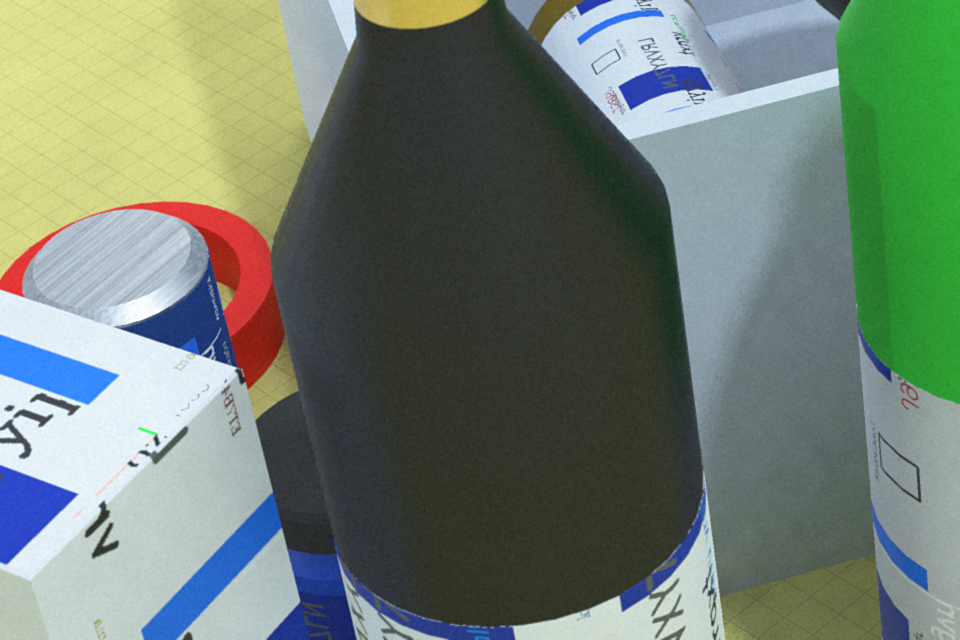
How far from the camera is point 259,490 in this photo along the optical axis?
0.657 m

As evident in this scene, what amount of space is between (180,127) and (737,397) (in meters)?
0.351

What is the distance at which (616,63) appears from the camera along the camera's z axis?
97.9 centimetres

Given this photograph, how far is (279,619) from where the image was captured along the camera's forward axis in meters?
0.678

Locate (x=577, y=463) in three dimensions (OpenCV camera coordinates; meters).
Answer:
(0.021, 0.031, 0.625)

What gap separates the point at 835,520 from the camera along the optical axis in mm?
861

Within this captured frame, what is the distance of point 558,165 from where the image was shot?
0.603 m

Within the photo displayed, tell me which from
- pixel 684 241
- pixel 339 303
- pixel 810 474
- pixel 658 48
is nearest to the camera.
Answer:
pixel 339 303

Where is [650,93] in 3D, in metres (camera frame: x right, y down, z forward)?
(0.056, -0.074, 0.960)

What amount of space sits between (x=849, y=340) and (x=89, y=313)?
0.212m

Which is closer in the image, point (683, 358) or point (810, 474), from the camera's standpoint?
point (683, 358)

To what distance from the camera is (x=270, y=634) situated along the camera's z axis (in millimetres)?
676

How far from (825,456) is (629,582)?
205mm

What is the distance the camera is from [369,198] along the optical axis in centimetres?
60.2

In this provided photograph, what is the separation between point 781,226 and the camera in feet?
2.598

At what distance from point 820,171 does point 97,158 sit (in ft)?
1.288

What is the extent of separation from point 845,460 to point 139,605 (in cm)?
28.4

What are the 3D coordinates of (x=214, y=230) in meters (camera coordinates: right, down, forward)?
(-0.092, -0.031, 1.009)

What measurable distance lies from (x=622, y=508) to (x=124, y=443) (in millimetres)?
109

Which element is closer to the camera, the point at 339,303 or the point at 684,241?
the point at 339,303

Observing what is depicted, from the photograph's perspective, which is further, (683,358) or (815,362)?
(815,362)

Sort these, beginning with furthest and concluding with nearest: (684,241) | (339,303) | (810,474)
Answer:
(810,474) > (684,241) > (339,303)

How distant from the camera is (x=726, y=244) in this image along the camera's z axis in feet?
2.595
